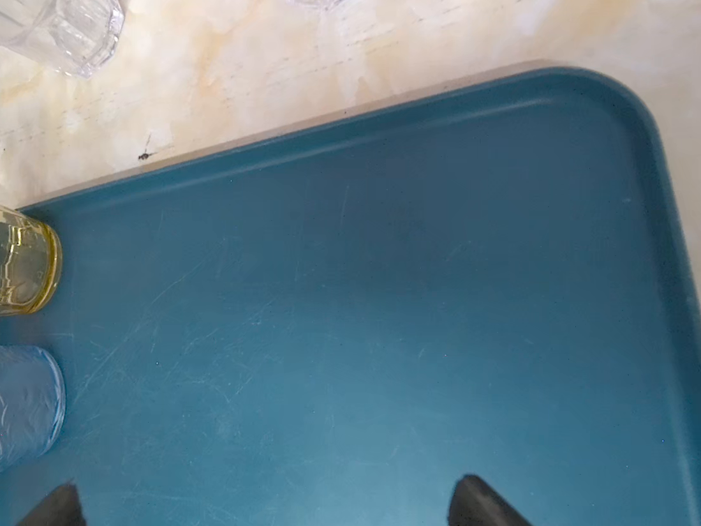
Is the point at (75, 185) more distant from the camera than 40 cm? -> Nope.
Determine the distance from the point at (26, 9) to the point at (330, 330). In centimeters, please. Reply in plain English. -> It's about 23.6 cm.
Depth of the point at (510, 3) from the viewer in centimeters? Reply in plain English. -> Roughly 21.4 cm from the viewpoint.
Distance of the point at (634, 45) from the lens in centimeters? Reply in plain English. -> The depth is 20.0 cm.
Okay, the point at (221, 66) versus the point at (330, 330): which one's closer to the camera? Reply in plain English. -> The point at (330, 330) is in front.
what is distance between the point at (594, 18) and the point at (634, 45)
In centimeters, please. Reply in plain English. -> Around 1.9 cm.
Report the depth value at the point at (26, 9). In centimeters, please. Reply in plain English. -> Depth: 21.1 cm.
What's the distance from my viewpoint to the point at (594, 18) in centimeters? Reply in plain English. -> About 20.4 cm from the camera.
